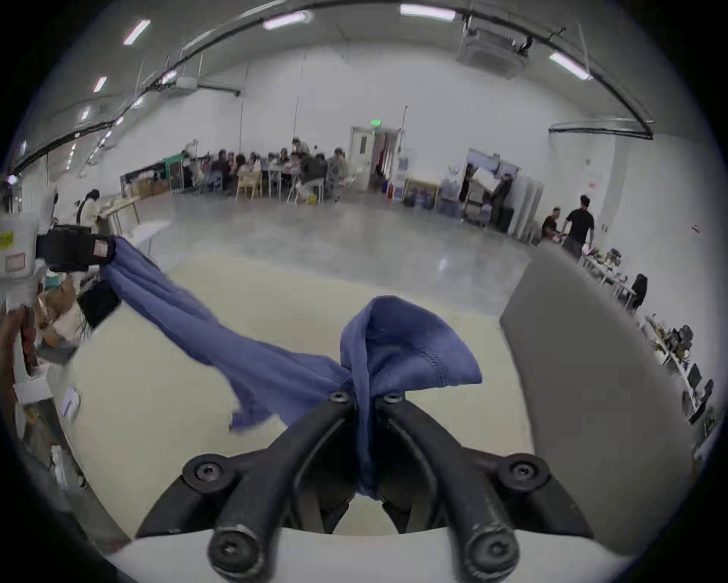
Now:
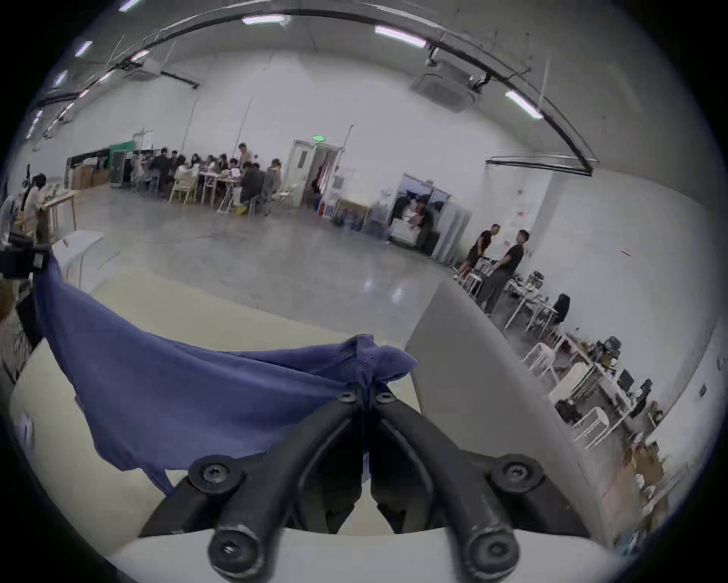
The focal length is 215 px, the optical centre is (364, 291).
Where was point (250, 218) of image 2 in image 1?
[320, 205]
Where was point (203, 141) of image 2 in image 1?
[260, 140]
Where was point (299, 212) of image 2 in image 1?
[368, 196]
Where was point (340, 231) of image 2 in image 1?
[412, 211]
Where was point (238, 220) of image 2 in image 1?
[309, 208]
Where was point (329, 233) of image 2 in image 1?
[400, 214]
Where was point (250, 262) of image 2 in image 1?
[326, 244]
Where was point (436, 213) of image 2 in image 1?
[506, 187]
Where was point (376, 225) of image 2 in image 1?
[448, 203]
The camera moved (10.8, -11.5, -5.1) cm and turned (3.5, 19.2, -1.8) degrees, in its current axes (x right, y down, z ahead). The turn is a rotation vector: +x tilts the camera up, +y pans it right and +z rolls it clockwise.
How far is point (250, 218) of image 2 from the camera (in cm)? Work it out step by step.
In image 1: (320, 205)
Lens distortion: too large to triangulate
Depth ≈ 402.6 cm
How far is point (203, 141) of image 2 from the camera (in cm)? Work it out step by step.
In image 1: (260, 140)
Lens distortion: too large to triangulate
Depth ≈ 459.2 cm
